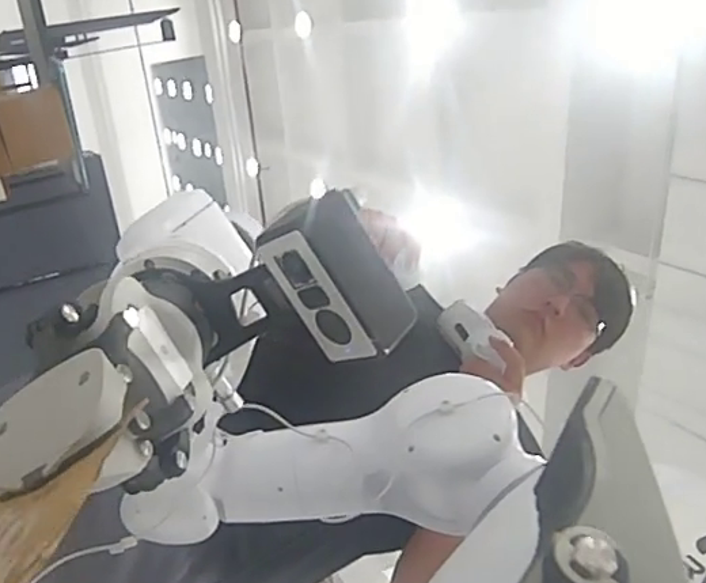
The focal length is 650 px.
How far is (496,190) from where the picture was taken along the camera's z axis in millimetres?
5462

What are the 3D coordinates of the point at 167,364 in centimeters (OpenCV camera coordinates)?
(-8.1, 3.2, 28.0)

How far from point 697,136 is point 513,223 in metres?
1.364

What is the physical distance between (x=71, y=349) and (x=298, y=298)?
9.5 centimetres

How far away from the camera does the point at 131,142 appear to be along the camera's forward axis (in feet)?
20.625

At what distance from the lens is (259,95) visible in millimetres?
7375

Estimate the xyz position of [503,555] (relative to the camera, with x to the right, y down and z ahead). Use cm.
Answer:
(9.8, 17.1, 42.7)

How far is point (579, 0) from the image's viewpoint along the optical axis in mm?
4863

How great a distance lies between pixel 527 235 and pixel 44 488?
5.339 metres

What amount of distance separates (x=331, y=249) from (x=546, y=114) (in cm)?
515.7

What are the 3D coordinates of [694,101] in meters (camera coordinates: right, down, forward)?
(2.088, -1.161, 4.433)

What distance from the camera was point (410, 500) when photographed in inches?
23.54

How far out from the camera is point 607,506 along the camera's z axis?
0.318 ft

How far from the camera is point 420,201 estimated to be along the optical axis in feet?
19.678

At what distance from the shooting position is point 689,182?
4546 millimetres

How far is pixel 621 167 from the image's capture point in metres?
4.823
